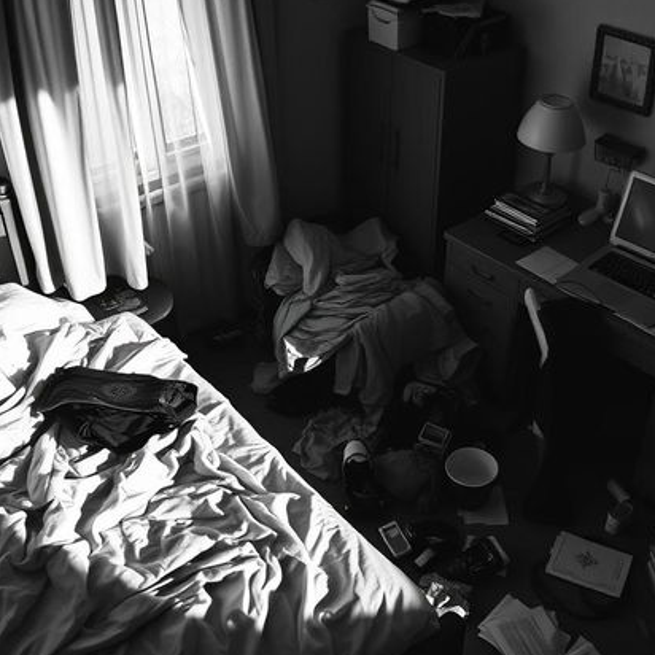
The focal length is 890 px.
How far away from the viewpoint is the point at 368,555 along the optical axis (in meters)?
2.40

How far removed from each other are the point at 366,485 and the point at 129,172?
4.82 ft

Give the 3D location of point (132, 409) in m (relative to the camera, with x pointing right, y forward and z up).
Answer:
(-0.60, 2.76, -0.25)

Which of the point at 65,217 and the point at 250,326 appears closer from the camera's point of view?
the point at 65,217

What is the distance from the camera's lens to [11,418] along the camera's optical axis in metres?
2.77

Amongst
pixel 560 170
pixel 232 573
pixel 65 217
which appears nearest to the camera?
pixel 232 573

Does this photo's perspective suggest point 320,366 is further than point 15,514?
Yes

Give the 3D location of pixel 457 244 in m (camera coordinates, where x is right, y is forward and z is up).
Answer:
(0.52, 3.57, 0.34)

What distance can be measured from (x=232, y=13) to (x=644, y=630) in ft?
8.72

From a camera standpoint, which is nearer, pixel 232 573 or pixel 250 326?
pixel 232 573

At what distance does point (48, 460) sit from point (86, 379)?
32cm

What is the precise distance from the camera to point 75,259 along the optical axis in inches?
132

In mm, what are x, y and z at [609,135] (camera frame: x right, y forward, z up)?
(1145, 3581, 777)

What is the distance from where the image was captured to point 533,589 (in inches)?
118

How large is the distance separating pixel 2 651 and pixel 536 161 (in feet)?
9.52

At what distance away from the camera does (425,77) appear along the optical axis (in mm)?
3595

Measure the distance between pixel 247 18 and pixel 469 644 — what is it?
2408 mm

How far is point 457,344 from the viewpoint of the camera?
3.65 metres

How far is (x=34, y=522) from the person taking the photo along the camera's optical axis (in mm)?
2496

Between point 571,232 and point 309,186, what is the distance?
51.0 inches

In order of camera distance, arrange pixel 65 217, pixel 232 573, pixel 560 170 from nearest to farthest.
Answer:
pixel 232 573 → pixel 65 217 → pixel 560 170

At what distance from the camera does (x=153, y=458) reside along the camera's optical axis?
2665mm

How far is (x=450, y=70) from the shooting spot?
3532mm
